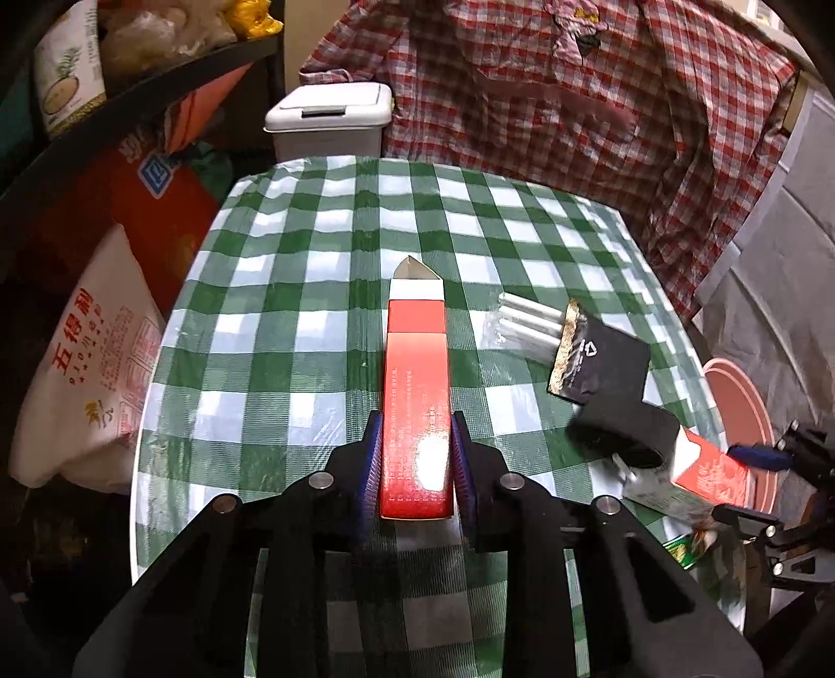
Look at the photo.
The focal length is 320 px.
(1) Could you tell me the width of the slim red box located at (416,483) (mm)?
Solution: 25 millimetres wide.
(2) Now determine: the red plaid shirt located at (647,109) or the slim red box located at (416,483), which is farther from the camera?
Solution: Farther: the red plaid shirt
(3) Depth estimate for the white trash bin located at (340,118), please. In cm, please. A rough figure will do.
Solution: The depth is 36 centimetres.
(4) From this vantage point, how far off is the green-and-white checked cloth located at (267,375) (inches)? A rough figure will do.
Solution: The depth is 7 inches.
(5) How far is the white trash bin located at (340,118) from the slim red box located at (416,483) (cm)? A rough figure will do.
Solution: Roughly 46 centimetres.
